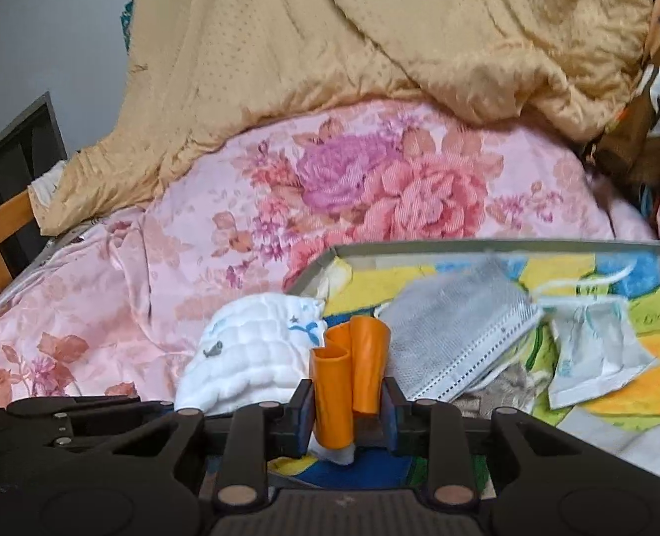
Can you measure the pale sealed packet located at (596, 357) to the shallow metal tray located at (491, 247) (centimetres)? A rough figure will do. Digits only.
17

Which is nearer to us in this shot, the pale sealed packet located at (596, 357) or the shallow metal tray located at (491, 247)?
pale sealed packet

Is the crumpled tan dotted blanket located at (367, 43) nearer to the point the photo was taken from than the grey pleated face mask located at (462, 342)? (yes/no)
No.

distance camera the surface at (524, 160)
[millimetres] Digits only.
392

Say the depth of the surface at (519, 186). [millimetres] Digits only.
379

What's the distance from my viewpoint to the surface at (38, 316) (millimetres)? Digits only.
285

